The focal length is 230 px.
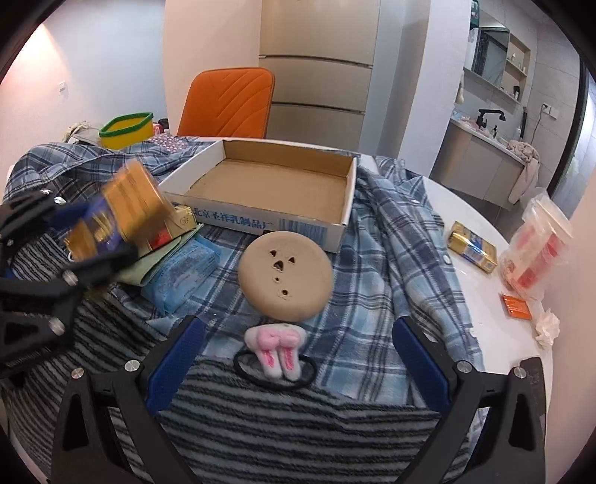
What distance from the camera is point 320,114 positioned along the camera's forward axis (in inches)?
37.35

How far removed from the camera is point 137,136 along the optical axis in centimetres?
37.1

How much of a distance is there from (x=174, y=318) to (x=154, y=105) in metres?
3.565

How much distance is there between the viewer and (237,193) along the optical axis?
312mm

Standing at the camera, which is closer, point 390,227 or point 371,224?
point 390,227

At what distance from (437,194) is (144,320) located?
1.652ft

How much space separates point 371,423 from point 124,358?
6.63 inches

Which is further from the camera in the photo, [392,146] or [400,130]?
[392,146]

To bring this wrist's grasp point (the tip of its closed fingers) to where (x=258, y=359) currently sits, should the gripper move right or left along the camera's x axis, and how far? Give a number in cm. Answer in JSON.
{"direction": "left", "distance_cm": 2.9}

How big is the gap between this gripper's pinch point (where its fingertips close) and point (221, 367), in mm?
65

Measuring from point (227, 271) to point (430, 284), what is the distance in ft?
0.663

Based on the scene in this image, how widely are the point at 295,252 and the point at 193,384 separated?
0.133 m

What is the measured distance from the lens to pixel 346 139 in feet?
3.353

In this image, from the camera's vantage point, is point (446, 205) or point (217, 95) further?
point (217, 95)

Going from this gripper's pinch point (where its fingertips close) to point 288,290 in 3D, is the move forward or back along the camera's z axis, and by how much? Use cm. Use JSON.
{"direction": "forward", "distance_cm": 5.0}

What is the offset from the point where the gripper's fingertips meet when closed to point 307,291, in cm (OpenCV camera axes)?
(0.7, -0.4, 5.3)

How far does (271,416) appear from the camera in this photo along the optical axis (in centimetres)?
10.2

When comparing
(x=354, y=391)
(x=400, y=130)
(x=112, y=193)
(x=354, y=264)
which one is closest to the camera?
(x=112, y=193)

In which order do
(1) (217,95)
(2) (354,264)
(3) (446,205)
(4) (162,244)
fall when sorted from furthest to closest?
(1) (217,95)
(3) (446,205)
(2) (354,264)
(4) (162,244)

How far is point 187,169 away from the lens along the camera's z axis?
30.0 centimetres

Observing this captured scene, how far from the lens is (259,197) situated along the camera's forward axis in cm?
30.7

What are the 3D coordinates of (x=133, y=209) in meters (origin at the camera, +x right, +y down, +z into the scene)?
(-0.096, -0.024, 0.107)

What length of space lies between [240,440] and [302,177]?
1.135 ft

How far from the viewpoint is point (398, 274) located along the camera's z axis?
21.9cm

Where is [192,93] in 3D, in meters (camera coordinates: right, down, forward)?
(-0.333, -0.498, 0.540)

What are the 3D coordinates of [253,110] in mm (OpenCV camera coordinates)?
(-109, -342, 474)

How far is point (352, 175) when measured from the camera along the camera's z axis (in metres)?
0.292
